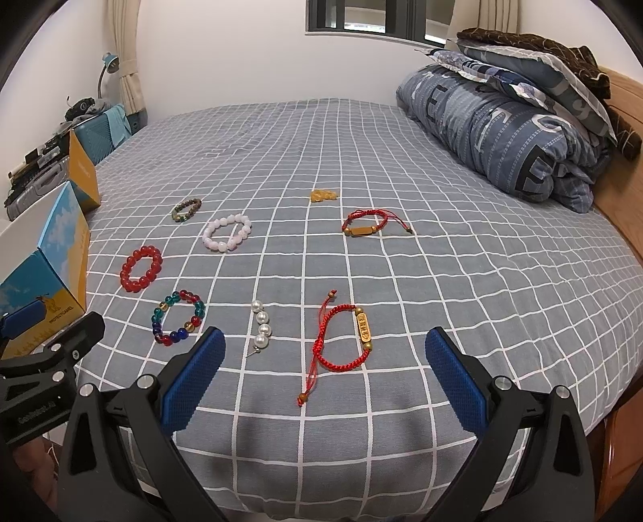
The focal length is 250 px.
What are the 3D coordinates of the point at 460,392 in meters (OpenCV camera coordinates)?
(0.049, 0.048, 0.073)

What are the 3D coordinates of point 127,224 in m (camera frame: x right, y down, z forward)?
(-0.365, -0.068, 0.336)

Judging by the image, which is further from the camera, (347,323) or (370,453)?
(347,323)

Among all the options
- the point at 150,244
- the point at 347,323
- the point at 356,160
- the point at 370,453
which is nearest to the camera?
the point at 370,453

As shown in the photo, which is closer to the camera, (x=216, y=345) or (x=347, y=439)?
(x=216, y=345)

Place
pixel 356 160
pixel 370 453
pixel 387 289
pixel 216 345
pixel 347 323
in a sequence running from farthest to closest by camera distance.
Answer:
pixel 356 160 > pixel 387 289 > pixel 347 323 > pixel 370 453 > pixel 216 345

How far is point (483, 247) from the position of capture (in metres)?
0.30

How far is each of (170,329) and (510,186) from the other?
70.4cm

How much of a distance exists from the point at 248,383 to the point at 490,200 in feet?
1.67

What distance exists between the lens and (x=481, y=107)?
1.572 ft

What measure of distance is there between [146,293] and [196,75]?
1.29 metres

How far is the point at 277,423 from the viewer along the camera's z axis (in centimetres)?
14.8

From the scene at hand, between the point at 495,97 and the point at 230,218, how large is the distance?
2.387ft

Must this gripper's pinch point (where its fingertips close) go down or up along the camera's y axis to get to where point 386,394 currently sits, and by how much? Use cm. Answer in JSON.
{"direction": "down", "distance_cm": 6.6}

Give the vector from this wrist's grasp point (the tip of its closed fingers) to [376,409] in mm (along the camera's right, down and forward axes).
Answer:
(35, 74, 28)

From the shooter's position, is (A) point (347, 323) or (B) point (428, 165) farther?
(B) point (428, 165)

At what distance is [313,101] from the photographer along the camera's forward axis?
100.6cm

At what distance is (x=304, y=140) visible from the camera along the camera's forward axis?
0.70m

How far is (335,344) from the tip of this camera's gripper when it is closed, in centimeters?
8.4

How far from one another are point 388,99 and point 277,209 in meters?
1.06

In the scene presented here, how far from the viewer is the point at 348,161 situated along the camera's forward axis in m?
0.56

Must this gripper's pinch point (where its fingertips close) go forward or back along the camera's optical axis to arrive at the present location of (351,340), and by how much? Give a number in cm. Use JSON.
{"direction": "forward", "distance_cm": 7.8}

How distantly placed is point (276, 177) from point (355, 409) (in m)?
0.44

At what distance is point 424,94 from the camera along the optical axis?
0.73m

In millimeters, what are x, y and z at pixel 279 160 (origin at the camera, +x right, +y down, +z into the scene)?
(-120, -249, 565)

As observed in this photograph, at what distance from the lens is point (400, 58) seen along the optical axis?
0.86 m

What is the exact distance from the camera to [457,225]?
1.125 ft
